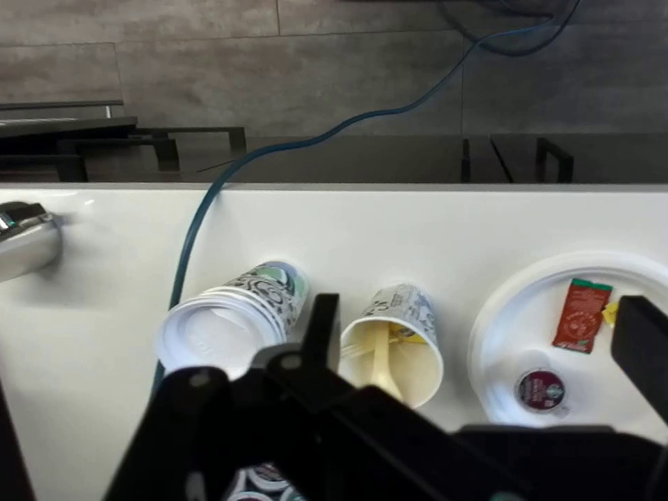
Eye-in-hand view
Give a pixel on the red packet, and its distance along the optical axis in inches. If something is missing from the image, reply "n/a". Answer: (x=583, y=316), 17.9 in
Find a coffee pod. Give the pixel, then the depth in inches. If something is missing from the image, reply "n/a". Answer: (x=542, y=389), 17.3 in
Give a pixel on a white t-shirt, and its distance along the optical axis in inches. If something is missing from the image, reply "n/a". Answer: n/a
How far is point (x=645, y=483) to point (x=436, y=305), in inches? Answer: 16.7 in
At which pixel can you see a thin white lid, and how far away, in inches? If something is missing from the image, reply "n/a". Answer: (x=221, y=337), 16.1 in
